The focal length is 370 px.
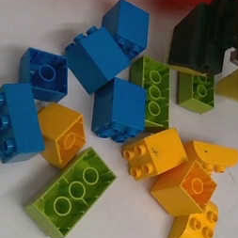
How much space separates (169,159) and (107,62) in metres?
0.09

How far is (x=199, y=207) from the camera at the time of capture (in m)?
0.30

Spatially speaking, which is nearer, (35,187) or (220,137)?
(35,187)

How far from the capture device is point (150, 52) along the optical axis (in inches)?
14.84

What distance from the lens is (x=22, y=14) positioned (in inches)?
12.04

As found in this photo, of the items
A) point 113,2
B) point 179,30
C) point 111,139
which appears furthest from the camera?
point 113,2

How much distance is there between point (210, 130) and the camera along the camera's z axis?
1.291ft

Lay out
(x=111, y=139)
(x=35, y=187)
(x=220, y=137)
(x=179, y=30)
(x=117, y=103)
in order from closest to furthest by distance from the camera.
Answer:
1. (x=35, y=187)
2. (x=117, y=103)
3. (x=111, y=139)
4. (x=179, y=30)
5. (x=220, y=137)

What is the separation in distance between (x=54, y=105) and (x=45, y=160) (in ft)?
0.14

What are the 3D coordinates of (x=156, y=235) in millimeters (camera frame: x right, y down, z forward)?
(32, 101, 313)

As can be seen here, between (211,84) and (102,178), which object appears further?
(211,84)

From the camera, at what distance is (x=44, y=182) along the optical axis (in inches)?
10.66

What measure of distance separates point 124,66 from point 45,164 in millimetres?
103

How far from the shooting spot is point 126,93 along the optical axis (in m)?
0.30

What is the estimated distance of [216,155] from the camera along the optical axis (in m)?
0.34

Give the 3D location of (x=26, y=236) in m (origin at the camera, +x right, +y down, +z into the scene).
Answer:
(-0.064, 0.082, 0.251)

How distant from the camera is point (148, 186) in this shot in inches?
12.73

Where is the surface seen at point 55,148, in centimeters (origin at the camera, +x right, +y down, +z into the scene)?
(-4.4, 2.1, 25.8)

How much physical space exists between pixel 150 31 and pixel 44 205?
21.8 centimetres

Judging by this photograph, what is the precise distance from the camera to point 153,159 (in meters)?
0.29

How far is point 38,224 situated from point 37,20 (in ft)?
0.54

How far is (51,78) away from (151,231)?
0.501 ft

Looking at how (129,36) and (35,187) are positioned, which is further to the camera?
(129,36)
